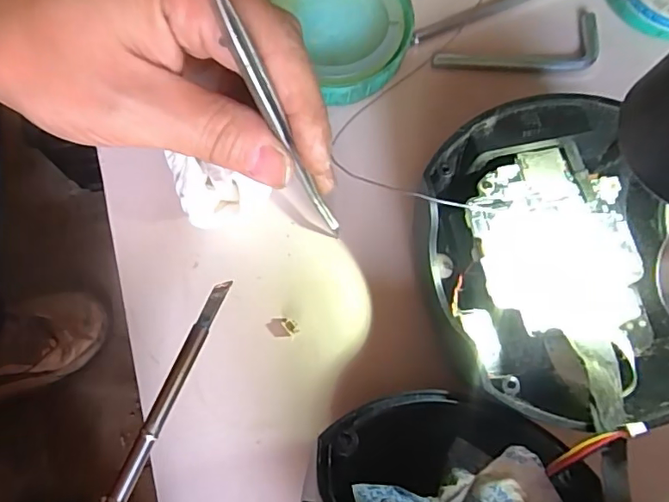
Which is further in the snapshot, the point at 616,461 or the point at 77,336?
the point at 77,336

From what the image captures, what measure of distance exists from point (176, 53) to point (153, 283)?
9.0 centimetres

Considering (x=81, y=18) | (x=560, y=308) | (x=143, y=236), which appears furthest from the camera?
(x=143, y=236)

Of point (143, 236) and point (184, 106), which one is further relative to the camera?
point (143, 236)

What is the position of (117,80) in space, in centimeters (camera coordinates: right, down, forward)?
(-6.9, -5.4, 15.9)

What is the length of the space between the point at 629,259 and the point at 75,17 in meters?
0.196

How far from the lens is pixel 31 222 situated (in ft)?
2.163

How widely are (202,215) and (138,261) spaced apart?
1.46 inches

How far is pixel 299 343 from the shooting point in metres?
0.205

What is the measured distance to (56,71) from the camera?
0.510 ft

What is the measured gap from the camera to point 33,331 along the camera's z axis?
1.784 feet

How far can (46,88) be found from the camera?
0.519ft

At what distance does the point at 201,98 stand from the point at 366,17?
10.8 centimetres

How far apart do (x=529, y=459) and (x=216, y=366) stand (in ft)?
0.369

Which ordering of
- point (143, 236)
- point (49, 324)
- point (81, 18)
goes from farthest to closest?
1. point (49, 324)
2. point (143, 236)
3. point (81, 18)

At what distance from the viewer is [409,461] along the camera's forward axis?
18.2 centimetres

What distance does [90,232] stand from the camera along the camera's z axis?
2.232 feet

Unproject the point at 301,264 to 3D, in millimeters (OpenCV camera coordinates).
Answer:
(-14, 6, 214)

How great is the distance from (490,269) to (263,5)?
0.373ft

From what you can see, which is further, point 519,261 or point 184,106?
point 519,261

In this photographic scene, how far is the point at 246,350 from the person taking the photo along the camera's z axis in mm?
203

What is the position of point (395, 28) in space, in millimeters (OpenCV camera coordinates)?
(25, -95, 232)

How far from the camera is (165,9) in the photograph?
0.156m
